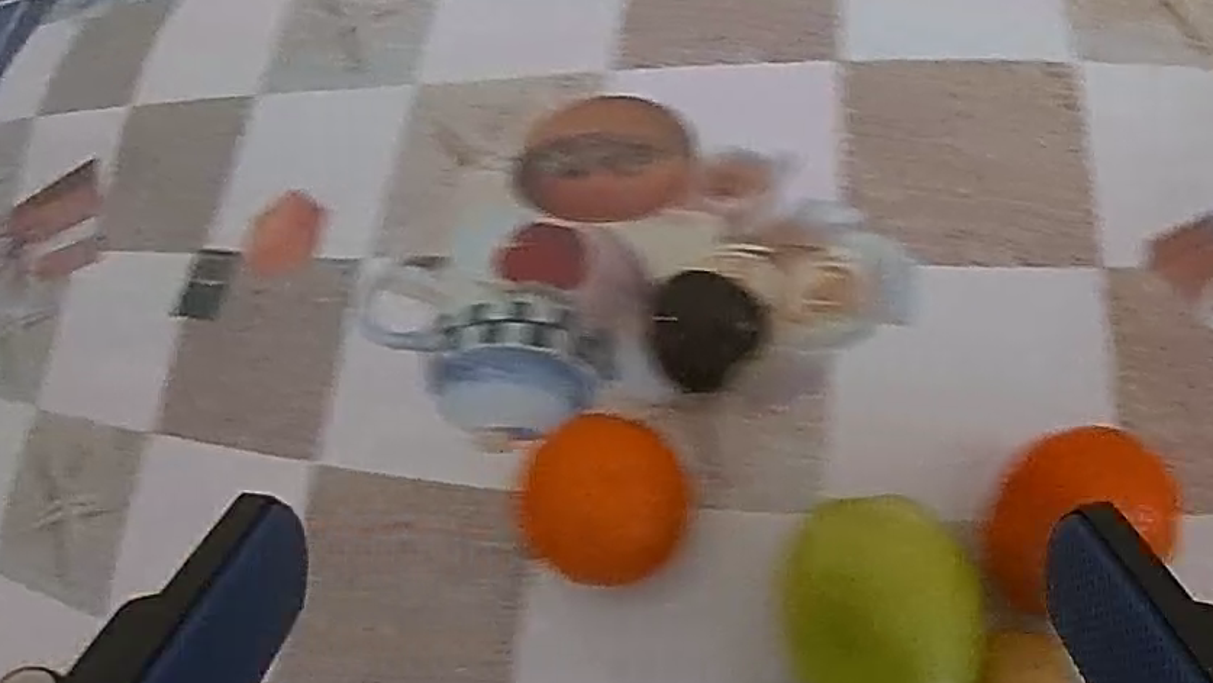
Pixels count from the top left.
What's the minimum gripper opening that fits around the dark fruit @ 707,331?
Close to 2.5 centimeters.
Tell me the distance between the camera and the green pear @ 886,628.
Around 14.1 centimeters.
what is distance between the dark fruit @ 707,331 and the green pear @ 886,628
My estimate is 7.7 centimeters.
